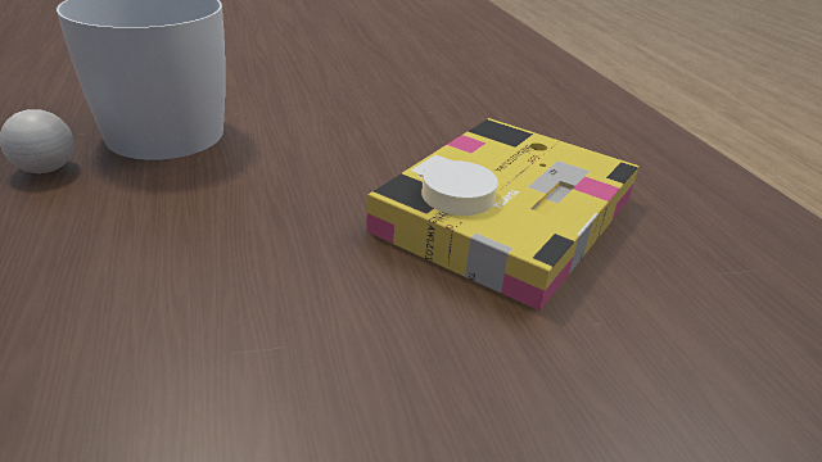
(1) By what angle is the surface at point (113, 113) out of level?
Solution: 83 deg
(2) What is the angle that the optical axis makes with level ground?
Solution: 34 deg
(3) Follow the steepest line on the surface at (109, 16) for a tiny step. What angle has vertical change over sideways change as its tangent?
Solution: 87 deg
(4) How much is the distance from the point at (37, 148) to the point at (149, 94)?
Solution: 7 centimetres
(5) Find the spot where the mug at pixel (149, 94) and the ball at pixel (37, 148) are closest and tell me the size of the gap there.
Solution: 2 centimetres
